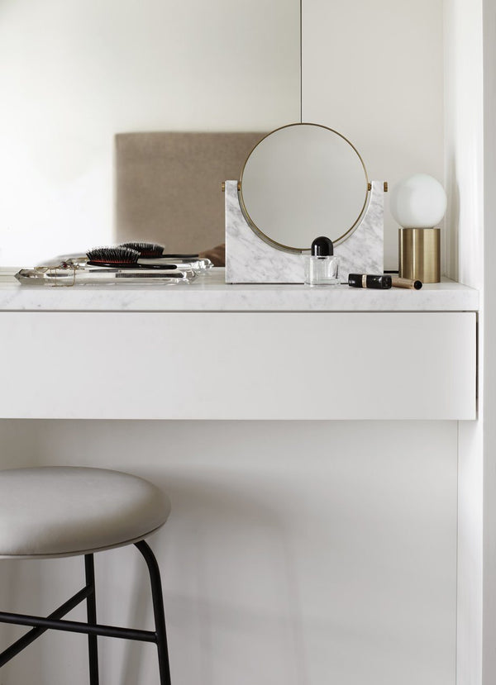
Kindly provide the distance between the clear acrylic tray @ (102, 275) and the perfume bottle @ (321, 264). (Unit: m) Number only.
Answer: 0.370
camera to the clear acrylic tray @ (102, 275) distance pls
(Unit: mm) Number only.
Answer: 1863
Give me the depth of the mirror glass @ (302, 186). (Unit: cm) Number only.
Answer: 192.7
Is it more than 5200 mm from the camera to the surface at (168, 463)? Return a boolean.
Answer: false
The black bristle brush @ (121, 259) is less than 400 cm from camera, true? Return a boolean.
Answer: true
